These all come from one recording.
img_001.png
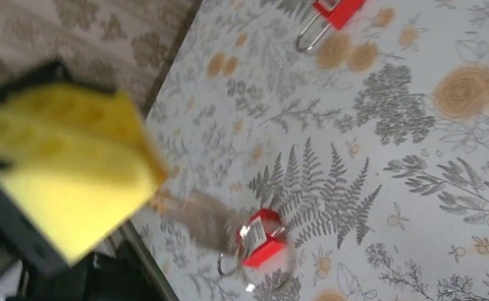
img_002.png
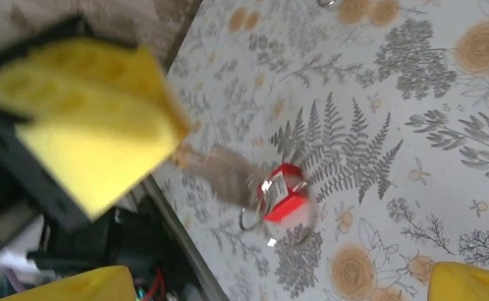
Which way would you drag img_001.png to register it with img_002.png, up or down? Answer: up
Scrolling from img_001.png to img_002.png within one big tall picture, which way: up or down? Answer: down
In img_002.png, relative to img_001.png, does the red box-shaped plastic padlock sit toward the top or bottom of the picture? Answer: top
